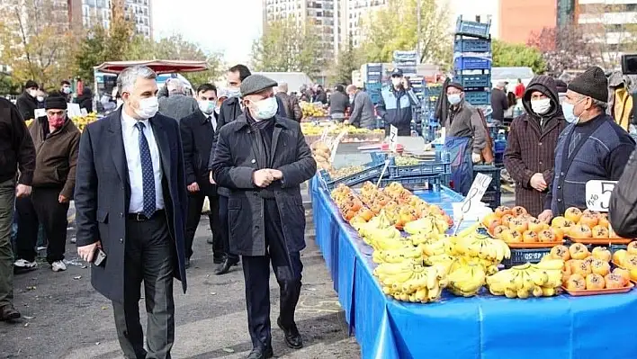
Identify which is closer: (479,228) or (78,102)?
(479,228)

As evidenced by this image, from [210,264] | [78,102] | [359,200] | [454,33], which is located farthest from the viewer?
[78,102]

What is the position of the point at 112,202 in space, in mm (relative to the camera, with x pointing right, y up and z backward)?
(-1207, -137, -4180)

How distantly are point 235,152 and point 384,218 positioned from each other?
43.7 inches

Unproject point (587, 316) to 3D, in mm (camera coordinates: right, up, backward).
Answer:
(1234, -626, -3262)

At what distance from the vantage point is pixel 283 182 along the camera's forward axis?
4758 mm

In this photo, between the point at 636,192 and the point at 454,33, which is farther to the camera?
the point at 454,33

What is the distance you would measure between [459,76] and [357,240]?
8.39 meters

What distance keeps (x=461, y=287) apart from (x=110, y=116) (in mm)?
2336

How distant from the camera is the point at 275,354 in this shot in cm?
509

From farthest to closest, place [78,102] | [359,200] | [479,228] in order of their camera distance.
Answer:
1. [78,102]
2. [359,200]
3. [479,228]

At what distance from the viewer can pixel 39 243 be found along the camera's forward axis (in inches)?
348

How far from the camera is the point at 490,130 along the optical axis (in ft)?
39.3

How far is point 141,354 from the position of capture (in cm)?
456

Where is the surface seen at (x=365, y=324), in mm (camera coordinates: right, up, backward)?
(273, -836, -4109)

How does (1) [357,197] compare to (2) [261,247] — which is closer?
(2) [261,247]

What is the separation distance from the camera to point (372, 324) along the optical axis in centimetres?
375

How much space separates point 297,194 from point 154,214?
105cm

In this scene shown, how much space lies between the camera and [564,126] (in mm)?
5969

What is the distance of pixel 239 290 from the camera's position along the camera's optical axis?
6.86m

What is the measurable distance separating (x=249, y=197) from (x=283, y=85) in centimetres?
952

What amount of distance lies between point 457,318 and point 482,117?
6.66 meters

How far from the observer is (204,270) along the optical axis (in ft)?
25.3
